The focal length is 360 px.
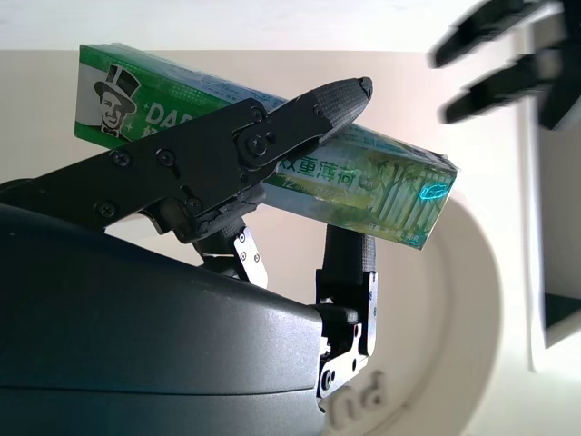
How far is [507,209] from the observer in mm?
615

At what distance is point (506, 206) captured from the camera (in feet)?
2.014

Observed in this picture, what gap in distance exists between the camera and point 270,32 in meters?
0.419

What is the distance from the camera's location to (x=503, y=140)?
1.974ft

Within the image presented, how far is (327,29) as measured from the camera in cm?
43.8

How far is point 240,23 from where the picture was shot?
38.6 cm

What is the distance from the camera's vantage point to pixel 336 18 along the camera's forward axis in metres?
0.418

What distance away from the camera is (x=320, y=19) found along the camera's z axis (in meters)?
0.413
